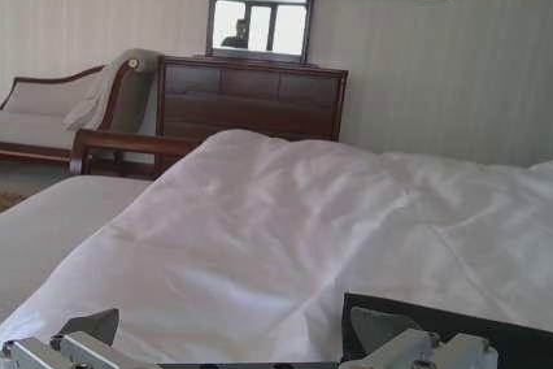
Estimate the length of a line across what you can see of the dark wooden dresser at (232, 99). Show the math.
Physical size ≈ 112.5 cm
Endpoints: (159, 97), (342, 102)
Apparent size = √((342 - 159)² + (102 - 97)²) = 183 px
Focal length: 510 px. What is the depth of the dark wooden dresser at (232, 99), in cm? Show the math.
Depth = focal length × physical size / apparent size = 510 × 112.5 / 183 = 313.5 cm
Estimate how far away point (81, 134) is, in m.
1.812
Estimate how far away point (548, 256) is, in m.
0.721
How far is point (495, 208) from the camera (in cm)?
98.4
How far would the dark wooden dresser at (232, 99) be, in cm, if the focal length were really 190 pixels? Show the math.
Depth = focal length × physical size / apparent size = 190 × 112.5 / 183 = 116.8 cm
